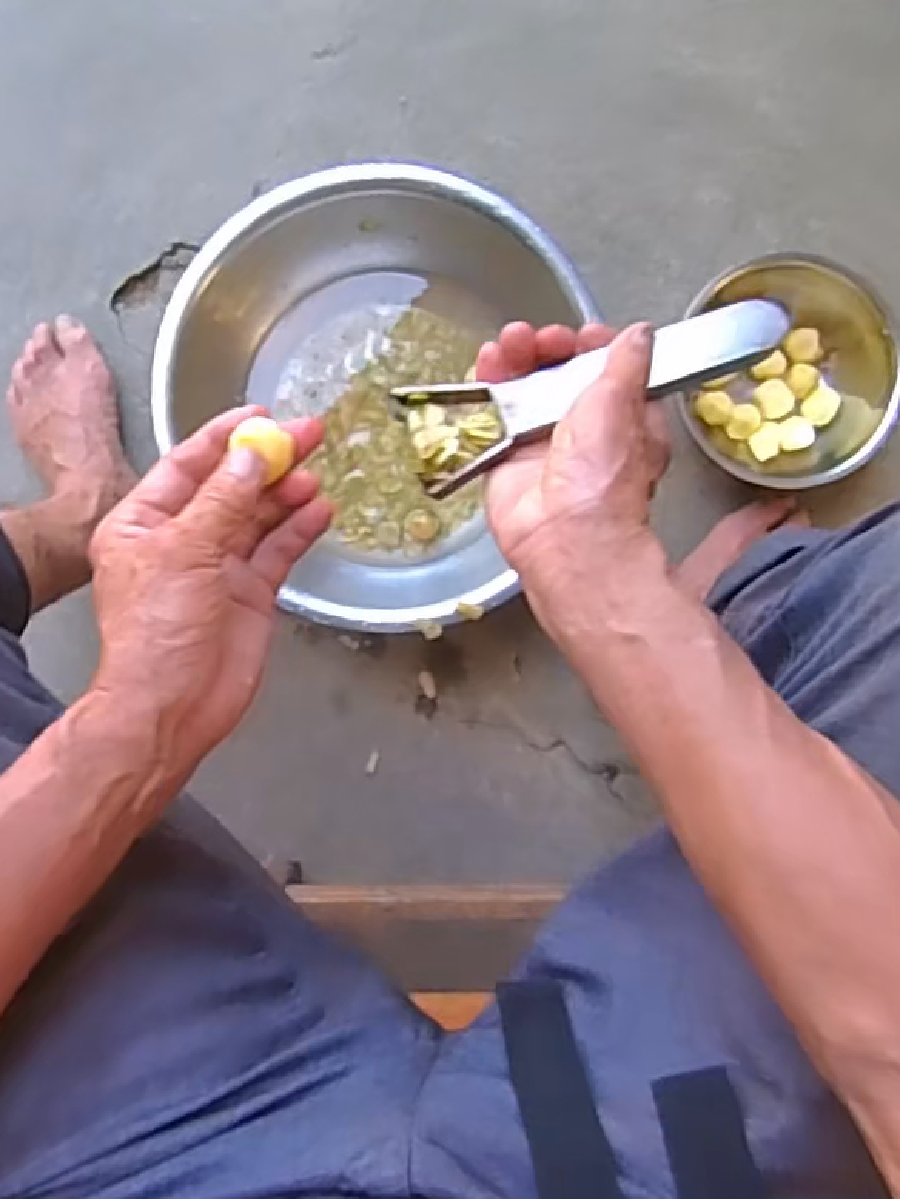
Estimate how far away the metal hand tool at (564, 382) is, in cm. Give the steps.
Edges: (421, 480), (774, 351)
Actual span across the line of sight ≈ 18.3 cm
Apparent span = sqrt((774 - 421)^2 + (480 - 351)^2) = 376 px
Focal length ≈ 920 px
Distance from the camera = focal length * actual span / apparent span = 920 * 18.3 / 376 = 44.8 cm
